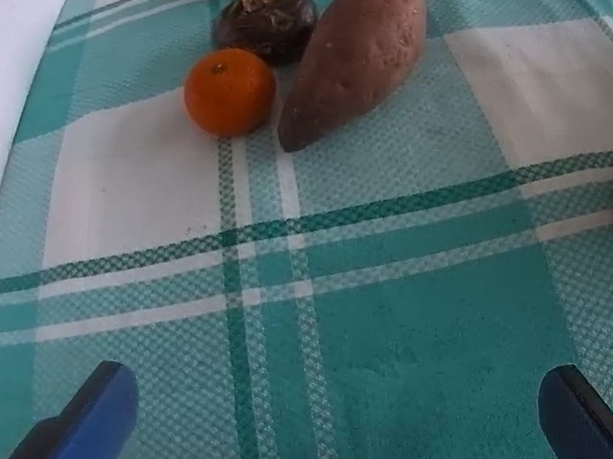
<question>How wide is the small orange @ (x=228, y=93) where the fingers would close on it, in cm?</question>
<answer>About 3.4 cm across.</answer>
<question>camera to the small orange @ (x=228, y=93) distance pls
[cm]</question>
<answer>Approximately 16.7 cm.</answer>
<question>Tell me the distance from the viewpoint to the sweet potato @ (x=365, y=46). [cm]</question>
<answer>The sweet potato @ (x=365, y=46) sits about 15.8 cm away.</answer>
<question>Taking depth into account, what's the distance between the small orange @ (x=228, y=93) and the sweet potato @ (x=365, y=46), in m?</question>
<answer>It comes to 0.051 m.</answer>
